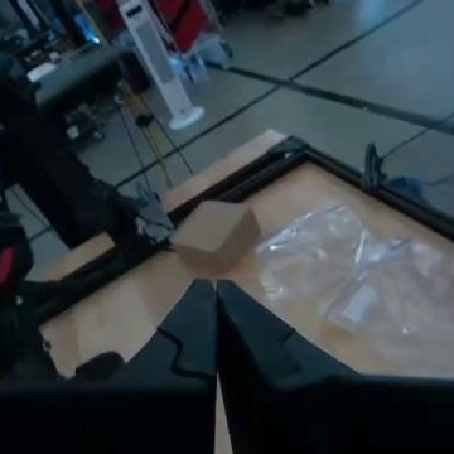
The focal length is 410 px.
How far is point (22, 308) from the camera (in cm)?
44.1
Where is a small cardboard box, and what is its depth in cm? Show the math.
Location: (218, 233)
Edges: (186, 265), (246, 205)
Size in pixels = sqrt((246 - 186)^2 + (265 - 205)^2) = 85 px
Physical size ≈ 13.8 cm
Distance from the camera = focal length * physical size / size in pixels = 410 * 13.8 / 85 = 66.6 cm
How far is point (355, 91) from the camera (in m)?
2.487
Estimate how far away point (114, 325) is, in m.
0.666
